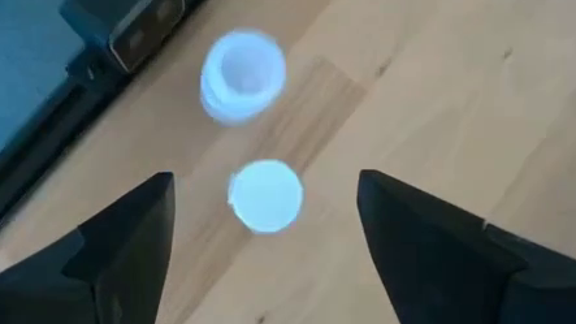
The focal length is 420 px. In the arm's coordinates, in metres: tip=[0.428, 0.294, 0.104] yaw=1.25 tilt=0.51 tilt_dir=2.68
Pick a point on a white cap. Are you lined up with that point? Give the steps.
White cap: pixel (264, 188)
Spot straight below the gripper: (252, 191)
Gap right in the picture ≈ 0.005 m
Gap up in the picture ≈ 0.002 m
Picture right, in the arm's axes = (cos(yaw), sin(yaw)) = (cos(1.25), sin(1.25)) = (0.315, 0.949)
Picture up, in the arm's axes = (-sin(yaw), cos(yaw)) = (-0.949, 0.315)
Move = gap right · picture right + gap up · picture up = 0.005 · (0.315, 0.949) + 0.002 · (-0.949, 0.315) = (0.000, 0.005) m
New position = tip + move = (0.428, 0.294) + (0.000, 0.005) = (0.428, 0.299) m
Distance to move = √(0.000² + 0.005²) = 0.005 m
Lined up (within 0.02 m)? 0.005 < 0.02, so yes
